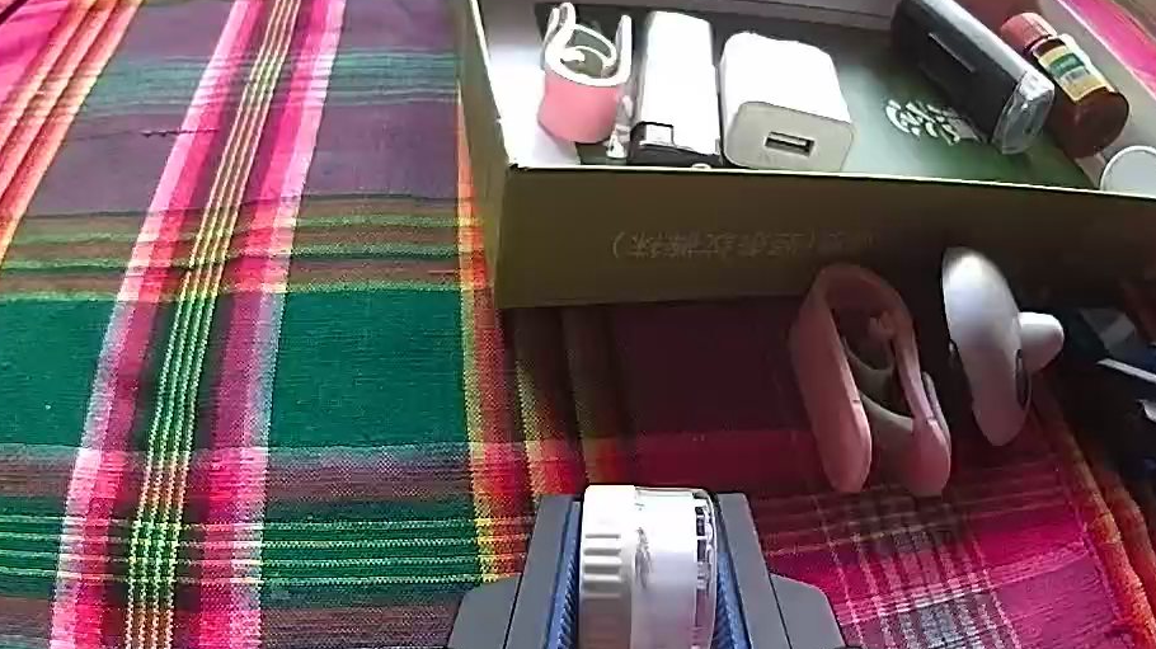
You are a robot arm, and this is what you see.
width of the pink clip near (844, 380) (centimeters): 2.4
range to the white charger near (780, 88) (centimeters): 19.2
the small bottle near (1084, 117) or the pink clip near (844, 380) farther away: small bottle
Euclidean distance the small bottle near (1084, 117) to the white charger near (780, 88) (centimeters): 12.9
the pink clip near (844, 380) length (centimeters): 4.4
